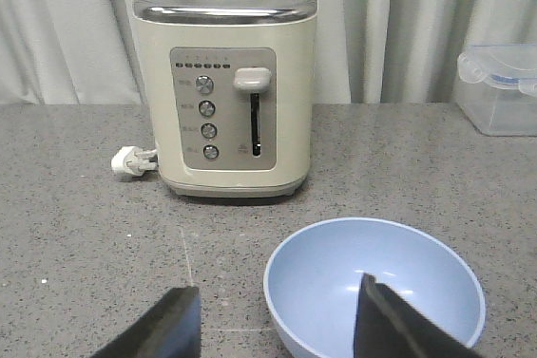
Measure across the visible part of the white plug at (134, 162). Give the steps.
True size ≈ 3.0 cm
Opposite edges: (134, 146), (134, 175)
Size in the image = 175 − 146 = 29 px
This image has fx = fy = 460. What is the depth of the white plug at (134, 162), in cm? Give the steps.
Distance from the camera = focal length × true size / size in the image = 460 × 3.0 / 29 = 47.6 cm
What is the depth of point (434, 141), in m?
0.568
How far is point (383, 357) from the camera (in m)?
0.099
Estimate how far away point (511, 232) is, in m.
0.423
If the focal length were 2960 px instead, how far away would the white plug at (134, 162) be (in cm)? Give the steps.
Distance from the camera = focal length × true size / size in the image = 2960 × 3.0 / 29 = 306.2 cm
